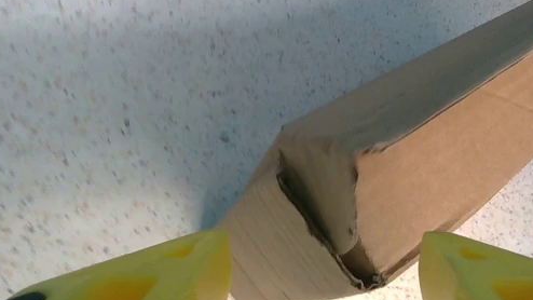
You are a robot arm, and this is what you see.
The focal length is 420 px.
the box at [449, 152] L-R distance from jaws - right 4.4 cm
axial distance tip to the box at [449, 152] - 5.8 cm
